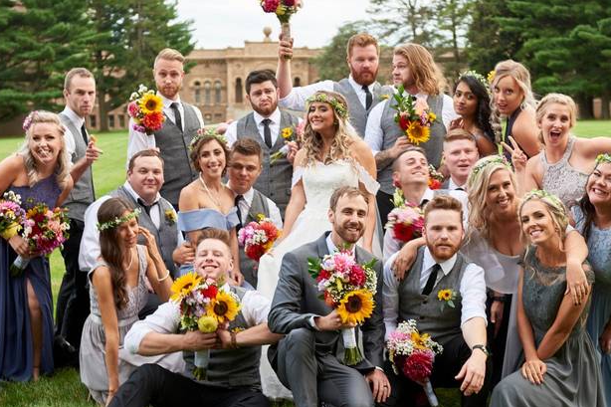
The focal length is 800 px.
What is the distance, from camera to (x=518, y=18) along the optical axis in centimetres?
4367

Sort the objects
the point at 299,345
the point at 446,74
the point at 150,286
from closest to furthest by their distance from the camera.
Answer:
1. the point at 299,345
2. the point at 150,286
3. the point at 446,74

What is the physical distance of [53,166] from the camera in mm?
6165

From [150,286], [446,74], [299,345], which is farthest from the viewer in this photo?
[446,74]

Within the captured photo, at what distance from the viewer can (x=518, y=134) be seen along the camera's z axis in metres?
6.23

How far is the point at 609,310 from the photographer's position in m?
4.96

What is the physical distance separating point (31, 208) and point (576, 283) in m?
3.82

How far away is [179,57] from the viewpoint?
713 centimetres

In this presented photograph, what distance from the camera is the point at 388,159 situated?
6632 mm

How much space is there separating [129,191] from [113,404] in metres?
1.75

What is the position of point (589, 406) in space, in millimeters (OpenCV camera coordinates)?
(1661, 1187, 4627)

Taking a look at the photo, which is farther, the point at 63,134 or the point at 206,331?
the point at 63,134

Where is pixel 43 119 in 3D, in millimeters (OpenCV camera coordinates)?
(-1944, -619, 6017)

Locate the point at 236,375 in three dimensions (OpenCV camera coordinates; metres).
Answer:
(-0.43, 1.07, 4.97)

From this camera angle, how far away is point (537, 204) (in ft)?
15.1

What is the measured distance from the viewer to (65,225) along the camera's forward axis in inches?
235

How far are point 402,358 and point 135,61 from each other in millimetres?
54803

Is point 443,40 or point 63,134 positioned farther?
point 443,40

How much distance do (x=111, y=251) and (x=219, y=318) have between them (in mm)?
1107

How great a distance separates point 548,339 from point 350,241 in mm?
1290

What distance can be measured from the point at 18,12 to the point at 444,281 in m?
50.1

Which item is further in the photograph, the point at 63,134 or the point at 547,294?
the point at 63,134

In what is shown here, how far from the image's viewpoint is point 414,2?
48682mm
